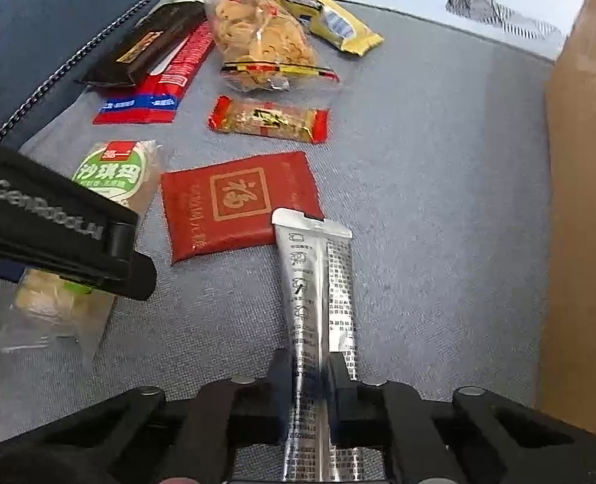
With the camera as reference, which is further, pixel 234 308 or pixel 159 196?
pixel 159 196

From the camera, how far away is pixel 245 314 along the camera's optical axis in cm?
19.1

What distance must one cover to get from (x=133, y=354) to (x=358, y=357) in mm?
98

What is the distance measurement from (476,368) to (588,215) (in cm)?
8.5

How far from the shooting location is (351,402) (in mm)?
94

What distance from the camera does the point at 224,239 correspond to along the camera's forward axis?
0.676 ft

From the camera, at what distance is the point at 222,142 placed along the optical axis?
255mm

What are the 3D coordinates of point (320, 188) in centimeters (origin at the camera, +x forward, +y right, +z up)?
(23.1, 1.2, 2.8)

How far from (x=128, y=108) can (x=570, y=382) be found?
0.974 feet

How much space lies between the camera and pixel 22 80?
0.228 metres

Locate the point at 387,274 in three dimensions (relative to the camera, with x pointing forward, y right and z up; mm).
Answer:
(201, 42, -15)

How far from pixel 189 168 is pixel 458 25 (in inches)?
10.31

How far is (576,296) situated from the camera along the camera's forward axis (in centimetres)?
15.7

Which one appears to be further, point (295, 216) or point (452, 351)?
point (295, 216)

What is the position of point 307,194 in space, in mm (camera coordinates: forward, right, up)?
(223, 5, 24)

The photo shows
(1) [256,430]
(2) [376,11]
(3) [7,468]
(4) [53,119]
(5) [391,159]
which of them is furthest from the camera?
(2) [376,11]

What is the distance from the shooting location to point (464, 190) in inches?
9.05

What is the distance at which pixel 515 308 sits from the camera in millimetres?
190

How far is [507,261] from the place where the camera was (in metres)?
0.205

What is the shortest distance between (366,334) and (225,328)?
61 millimetres

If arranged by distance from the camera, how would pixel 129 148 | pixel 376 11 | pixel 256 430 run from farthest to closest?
pixel 376 11 → pixel 129 148 → pixel 256 430

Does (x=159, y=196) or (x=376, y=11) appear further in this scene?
(x=376, y=11)

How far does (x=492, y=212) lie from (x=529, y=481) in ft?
0.625
